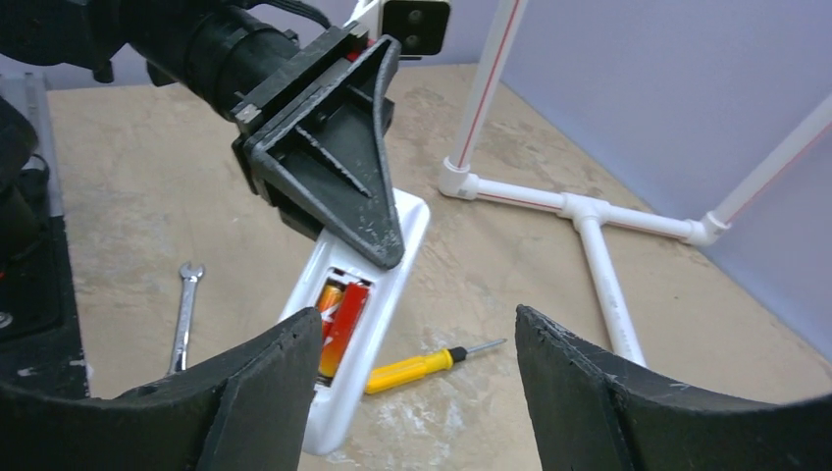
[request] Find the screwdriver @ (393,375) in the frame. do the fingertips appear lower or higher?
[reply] In the frame, the fingertips appear higher than the screwdriver @ (393,375).
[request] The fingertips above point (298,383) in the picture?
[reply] Yes.
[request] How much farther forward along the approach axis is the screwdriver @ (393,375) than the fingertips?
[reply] 8.1 centimeters along the approach axis.
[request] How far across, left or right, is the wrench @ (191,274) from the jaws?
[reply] That's 21.2 centimeters left.
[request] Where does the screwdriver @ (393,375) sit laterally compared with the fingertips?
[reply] 2.3 centimeters left, approximately.
